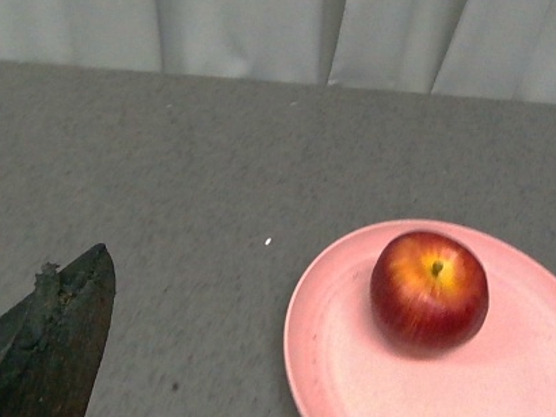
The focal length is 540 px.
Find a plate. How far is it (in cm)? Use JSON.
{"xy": [499, 408], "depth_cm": 35.4}
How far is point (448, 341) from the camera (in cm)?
34.1
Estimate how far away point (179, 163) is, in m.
0.527
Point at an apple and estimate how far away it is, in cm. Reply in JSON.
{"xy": [427, 284], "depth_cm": 34.3}
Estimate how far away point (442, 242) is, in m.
0.362
